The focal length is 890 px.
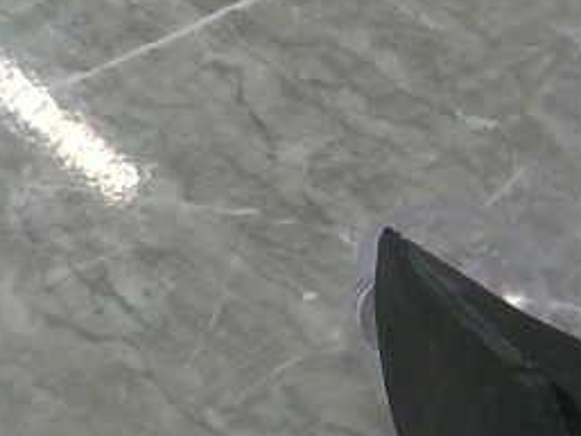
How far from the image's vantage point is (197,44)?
0.372 m

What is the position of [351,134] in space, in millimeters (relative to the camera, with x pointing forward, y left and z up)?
(371, -24, 35)

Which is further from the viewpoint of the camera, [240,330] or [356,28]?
[356,28]

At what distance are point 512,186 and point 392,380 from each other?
0.249 meters

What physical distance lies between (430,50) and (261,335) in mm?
140

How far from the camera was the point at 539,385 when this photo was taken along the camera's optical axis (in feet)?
0.291

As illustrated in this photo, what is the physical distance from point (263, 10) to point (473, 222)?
0.124m

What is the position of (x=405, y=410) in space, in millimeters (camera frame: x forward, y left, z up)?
(132, -16, -27)

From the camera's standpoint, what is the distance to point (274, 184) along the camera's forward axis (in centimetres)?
36.4

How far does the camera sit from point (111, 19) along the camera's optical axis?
37.0 centimetres

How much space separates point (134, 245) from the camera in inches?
13.87

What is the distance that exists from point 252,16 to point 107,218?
0.348 ft

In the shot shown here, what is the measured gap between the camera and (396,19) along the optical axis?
384mm

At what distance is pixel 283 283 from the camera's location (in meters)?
0.356

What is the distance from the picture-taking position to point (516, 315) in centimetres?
11.1

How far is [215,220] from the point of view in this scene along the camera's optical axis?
0.358 meters

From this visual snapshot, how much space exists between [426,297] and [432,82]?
271mm

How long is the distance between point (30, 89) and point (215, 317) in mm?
122

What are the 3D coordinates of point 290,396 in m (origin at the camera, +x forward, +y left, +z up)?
(0.348, 0.001, -0.067)
